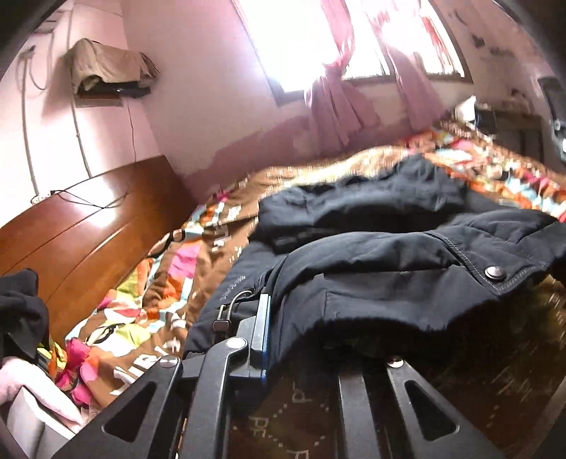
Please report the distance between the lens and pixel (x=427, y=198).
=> roughly 0.323 meters
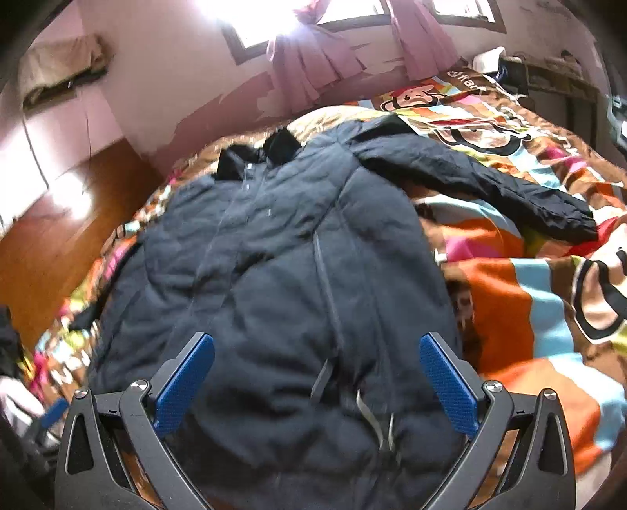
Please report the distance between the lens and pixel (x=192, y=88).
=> roughly 1.006 meters
